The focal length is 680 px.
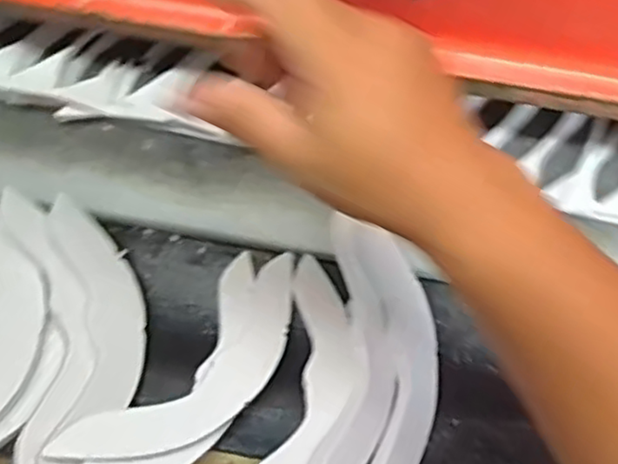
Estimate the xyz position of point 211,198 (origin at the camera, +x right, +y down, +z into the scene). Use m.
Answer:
(-0.067, -0.025, 0.503)

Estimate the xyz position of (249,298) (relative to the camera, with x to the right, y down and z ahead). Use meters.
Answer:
(-0.040, 0.045, 0.499)

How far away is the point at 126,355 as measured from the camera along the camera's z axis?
0.482 m

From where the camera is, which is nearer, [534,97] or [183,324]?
[534,97]

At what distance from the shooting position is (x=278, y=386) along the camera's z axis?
0.478m

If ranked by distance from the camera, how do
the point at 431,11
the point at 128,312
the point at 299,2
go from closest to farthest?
1. the point at 299,2
2. the point at 431,11
3. the point at 128,312

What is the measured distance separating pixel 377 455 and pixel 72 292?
0.757 ft

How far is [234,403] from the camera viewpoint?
0.462m

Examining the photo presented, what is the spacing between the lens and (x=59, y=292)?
0.495 meters

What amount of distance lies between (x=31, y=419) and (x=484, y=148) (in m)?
0.335

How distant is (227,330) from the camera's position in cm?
49.1

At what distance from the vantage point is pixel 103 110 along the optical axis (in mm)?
500

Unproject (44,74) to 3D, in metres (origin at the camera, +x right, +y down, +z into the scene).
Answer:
(-0.181, -0.111, 0.495)

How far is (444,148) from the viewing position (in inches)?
10.93

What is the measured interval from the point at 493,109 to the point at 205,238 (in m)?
0.233

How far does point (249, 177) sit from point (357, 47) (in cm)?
25.1

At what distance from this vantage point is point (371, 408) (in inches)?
17.65

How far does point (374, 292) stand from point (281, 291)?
0.231 feet

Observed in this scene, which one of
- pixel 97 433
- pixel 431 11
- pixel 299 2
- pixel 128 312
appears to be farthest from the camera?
pixel 128 312

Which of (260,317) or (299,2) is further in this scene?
(260,317)

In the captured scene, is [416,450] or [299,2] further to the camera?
[416,450]

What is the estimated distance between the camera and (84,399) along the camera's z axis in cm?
46.3

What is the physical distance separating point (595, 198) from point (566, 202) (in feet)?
0.100
